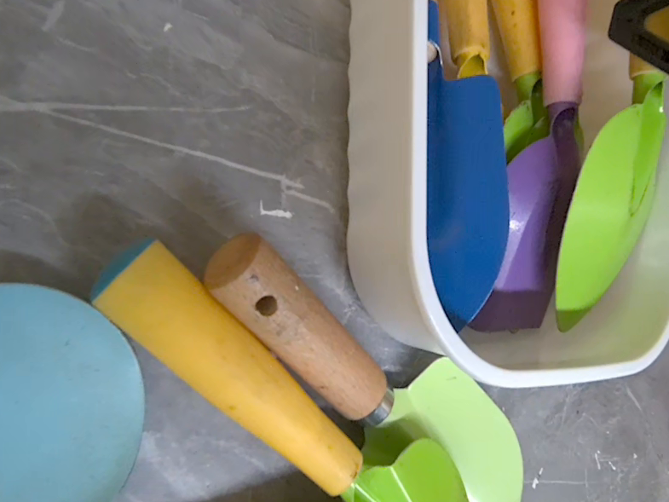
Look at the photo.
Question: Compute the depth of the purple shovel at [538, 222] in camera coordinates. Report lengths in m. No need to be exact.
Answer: 0.24

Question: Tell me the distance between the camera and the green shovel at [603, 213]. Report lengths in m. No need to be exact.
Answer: 0.23

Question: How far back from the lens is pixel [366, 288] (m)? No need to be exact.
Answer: 0.22

